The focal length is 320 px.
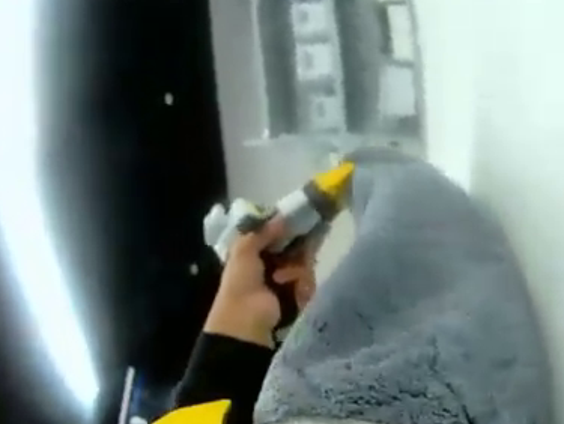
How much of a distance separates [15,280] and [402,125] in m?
2.82

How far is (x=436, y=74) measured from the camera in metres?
0.61

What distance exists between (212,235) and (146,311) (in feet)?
7.57

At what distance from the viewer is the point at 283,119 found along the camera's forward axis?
2576mm

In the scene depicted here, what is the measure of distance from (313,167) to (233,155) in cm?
82.4

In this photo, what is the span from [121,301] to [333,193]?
225.0 cm

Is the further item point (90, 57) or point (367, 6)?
point (367, 6)

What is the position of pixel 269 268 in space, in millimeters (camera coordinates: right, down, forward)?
(-13, 61, 345)

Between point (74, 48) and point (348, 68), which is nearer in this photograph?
point (74, 48)

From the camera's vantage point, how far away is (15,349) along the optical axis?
4.173 feet

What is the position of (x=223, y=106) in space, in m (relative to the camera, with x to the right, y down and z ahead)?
(-0.565, -1.082, 3.067)

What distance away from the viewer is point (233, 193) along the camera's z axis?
3.27m

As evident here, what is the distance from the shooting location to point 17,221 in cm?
134.9

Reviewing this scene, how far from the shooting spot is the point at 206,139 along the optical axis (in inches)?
116.63

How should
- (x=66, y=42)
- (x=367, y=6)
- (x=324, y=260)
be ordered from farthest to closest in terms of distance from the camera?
(x=324, y=260) > (x=367, y=6) > (x=66, y=42)

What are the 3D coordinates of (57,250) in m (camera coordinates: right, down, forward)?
(-1.363, 0.189, 1.598)

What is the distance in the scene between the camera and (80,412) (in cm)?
162.0

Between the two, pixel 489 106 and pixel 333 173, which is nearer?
pixel 489 106

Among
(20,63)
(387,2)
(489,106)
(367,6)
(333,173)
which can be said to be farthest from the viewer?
(367,6)

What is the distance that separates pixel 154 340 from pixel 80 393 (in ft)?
2.67

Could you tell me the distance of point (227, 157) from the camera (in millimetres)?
3196

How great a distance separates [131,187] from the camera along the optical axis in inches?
87.13

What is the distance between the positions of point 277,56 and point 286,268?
2507mm
